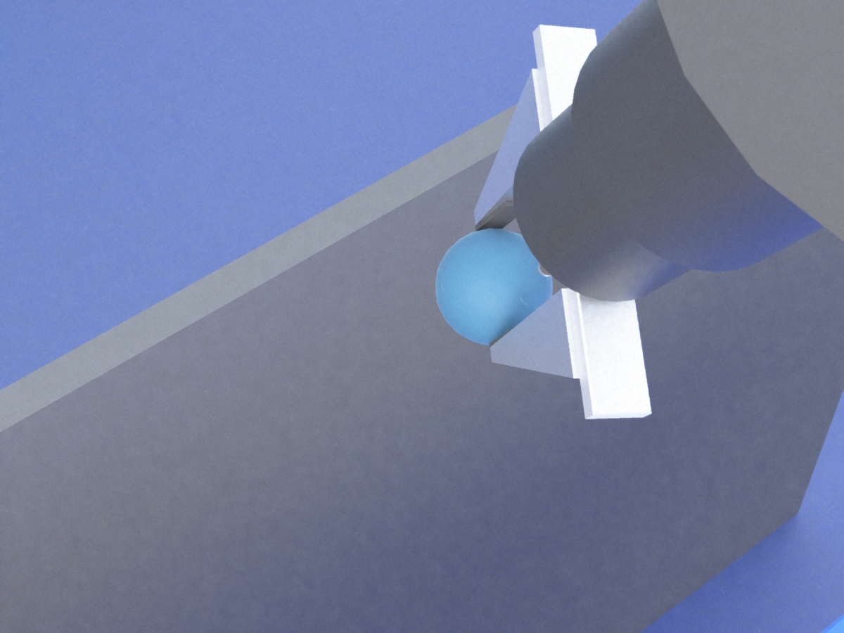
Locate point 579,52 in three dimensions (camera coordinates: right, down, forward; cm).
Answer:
(4.8, -8.1, 44.6)

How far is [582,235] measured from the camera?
392 mm

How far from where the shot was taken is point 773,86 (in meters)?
0.271

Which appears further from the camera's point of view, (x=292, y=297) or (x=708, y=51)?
(x=292, y=297)

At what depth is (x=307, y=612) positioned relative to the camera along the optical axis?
93.2cm

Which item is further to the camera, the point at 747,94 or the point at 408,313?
the point at 408,313

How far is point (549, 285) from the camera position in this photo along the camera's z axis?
48.9 centimetres

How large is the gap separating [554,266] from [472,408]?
489 millimetres

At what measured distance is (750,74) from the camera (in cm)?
27.5

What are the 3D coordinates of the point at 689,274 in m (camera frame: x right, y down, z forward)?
(0.177, -0.028, 0.965)

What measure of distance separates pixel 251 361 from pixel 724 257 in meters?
0.387

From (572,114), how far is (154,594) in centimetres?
50.9

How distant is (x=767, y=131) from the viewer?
0.279 metres

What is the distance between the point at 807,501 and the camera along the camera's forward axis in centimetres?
151.8

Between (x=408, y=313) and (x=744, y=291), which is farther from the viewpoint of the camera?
(x=744, y=291)

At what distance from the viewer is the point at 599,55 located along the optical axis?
36.4 centimetres

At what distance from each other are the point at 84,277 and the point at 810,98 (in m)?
1.529
